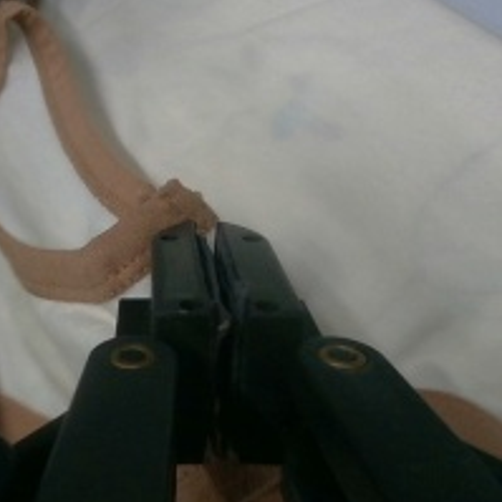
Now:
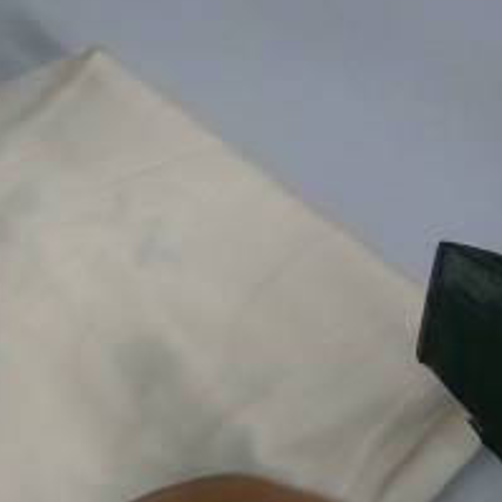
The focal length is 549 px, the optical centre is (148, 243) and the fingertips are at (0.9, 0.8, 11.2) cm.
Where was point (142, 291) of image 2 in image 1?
[287, 172]
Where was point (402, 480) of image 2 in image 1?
out of view
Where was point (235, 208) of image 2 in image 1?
[414, 62]
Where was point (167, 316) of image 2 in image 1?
[324, 207]
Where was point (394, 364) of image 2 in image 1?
out of view
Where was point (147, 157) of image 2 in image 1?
out of view
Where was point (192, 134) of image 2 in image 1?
out of view
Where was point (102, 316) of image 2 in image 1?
[235, 204]
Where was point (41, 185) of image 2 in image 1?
[143, 36]
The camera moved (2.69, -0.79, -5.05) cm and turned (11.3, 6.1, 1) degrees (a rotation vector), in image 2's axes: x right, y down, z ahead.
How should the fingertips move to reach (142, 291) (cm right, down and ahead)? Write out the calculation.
Match in image 1: (287, 172)
Lens distortion: small
Corrected for the turn = (287, 172) rotated by (-11.3, -6.1, -1) degrees = (225, 279)
Disparity in x = 225 - 142 = 83 px
Pixels from centre = 225 - 148 = 77 px
Depth = (focal length × move right - pixels from centre × move ahead) / disparity = (549 × 2.69 - 77 × (-5.05)) / 83 = (1476.81 - (-388.85)) / 83 = 1865.66 / 83 = 22.5 cm
Right of the camera = (x - centre x) × depth / focal length = (142 - 148) × 22.5 / 549 = -0.2 cm
Down from the camera = (y - centre y) × depth / focal length = (291 - 243) × 22.5 / 549 = 2.0 cm
Offset = (right, down, depth) - fingertips = (-0.2, 2.0, 22.5) - (0.9, 0.8, 11.2) = (-1.1, 1.2, 11.3) cm
Would the fingertips close on that exact spot? no
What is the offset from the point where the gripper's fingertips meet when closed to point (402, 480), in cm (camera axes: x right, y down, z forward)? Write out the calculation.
Match in image 1: out of view, so can't triangulate
Estimated depth ≈ 16.6 cm
Right of the camera = (x - centre x) × depth / focal length = (402 - 148) × 16.6 / 549 = 7.7 cm
Down from the camera = (y - centre y) × depth / focal length = (480 - 243) × 16.6 / 549 = 7.2 cm
Offset = (right, down, depth) - fingertips = (7.7, 7.2, 16.6) - (0.9, 0.8, 11.2) = (6.8, 6.4, 5.4) cm
Would the fingertips close on that exact spot? no
